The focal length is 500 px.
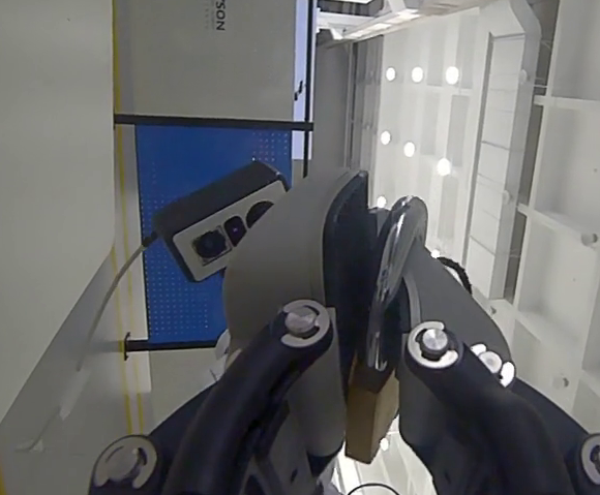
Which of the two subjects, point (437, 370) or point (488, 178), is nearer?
point (437, 370)

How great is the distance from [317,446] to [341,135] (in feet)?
27.006

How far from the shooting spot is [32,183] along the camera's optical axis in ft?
1.311

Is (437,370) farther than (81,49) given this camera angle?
No

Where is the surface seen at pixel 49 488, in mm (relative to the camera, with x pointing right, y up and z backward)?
(-1041, -1005, -2245)

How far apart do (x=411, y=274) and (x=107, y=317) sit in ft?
10.241

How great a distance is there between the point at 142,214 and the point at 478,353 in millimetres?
3077

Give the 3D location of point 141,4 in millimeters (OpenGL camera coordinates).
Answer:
(-802, 1227, -2551)

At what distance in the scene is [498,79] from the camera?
6.051 metres

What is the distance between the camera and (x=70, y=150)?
48.2 cm

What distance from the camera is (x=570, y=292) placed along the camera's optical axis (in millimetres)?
5413

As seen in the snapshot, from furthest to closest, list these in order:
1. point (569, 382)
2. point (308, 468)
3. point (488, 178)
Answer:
point (488, 178) > point (569, 382) > point (308, 468)

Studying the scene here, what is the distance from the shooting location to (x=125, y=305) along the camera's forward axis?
3.270 meters

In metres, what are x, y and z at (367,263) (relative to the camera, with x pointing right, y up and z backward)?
(0.017, -0.004, -0.124)

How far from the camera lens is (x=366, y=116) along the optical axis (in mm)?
8000

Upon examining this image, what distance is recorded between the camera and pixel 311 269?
11.2cm

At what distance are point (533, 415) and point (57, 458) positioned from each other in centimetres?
266.5

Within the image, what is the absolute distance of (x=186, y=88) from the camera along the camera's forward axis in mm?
2727

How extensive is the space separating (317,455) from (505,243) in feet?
22.585

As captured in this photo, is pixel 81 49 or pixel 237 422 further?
pixel 81 49

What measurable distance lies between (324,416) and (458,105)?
24.193 feet

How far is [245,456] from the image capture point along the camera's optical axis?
0.080 metres

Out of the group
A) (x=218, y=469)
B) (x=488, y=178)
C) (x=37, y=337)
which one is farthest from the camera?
(x=488, y=178)
